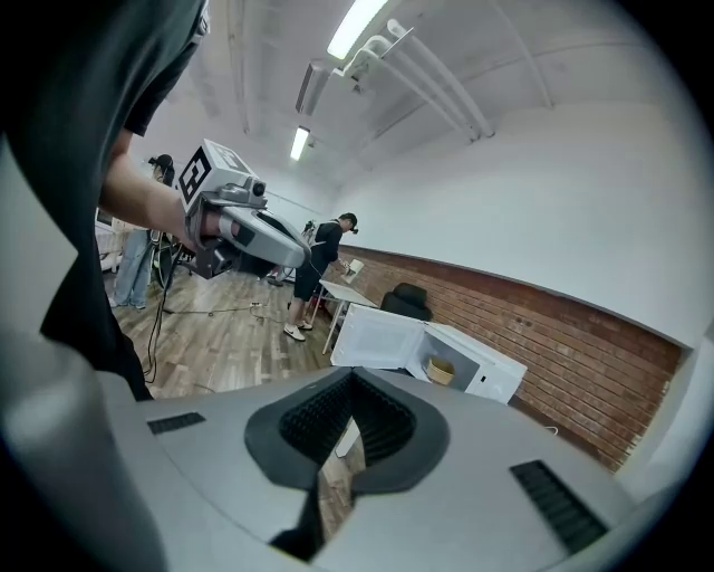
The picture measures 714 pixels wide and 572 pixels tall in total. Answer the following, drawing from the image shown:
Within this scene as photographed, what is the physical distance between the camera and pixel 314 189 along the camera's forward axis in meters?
3.942

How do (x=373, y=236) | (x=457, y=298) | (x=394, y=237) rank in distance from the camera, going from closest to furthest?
1. (x=457, y=298)
2. (x=394, y=237)
3. (x=373, y=236)

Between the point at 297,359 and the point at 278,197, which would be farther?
the point at 278,197

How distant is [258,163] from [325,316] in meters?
3.960

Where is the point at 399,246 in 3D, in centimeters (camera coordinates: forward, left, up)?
(181.4, -48.3, 41.6)

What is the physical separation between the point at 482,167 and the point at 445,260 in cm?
94.7

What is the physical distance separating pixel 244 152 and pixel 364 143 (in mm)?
3021

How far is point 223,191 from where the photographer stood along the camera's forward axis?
157 millimetres

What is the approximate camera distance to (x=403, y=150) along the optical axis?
2.183 meters

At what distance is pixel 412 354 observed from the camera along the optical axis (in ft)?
2.354

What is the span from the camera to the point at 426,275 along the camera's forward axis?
62.55 inches

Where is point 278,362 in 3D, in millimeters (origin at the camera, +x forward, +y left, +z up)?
(1431, 749, -755)

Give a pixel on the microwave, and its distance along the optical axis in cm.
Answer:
[430,352], 81.1 cm

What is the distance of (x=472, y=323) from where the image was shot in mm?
1099

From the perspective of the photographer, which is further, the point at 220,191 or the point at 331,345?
the point at 331,345

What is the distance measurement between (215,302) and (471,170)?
10.950ft

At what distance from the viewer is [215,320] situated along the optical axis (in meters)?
1.565

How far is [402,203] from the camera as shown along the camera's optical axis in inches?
77.12
